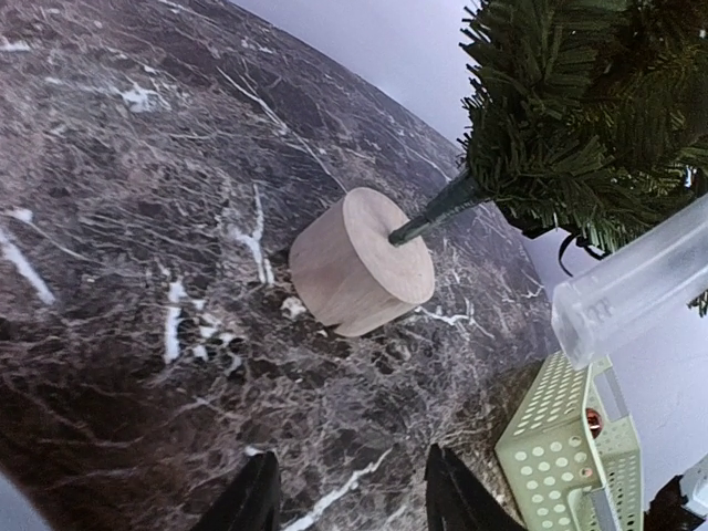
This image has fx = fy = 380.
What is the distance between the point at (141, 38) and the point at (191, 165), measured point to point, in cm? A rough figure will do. about 13 cm
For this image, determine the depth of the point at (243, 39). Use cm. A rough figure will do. about 32 cm
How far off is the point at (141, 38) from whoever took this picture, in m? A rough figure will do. about 0.22 m
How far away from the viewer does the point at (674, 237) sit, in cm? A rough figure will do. about 7 cm
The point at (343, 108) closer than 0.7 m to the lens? yes
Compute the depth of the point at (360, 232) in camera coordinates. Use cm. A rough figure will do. about 19 cm
